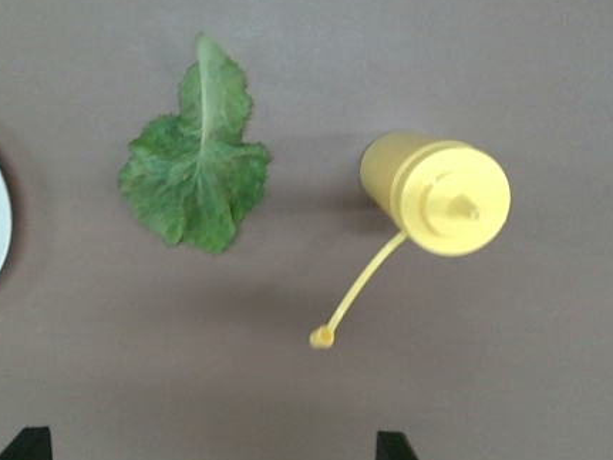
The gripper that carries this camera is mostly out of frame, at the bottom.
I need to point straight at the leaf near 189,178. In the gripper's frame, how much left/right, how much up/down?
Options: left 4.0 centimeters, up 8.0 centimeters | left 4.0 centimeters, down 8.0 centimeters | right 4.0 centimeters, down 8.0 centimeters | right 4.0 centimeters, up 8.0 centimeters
left 4.0 centimeters, up 8.0 centimeters
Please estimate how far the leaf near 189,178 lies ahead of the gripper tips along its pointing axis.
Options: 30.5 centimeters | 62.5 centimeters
30.5 centimeters
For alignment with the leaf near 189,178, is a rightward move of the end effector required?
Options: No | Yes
No
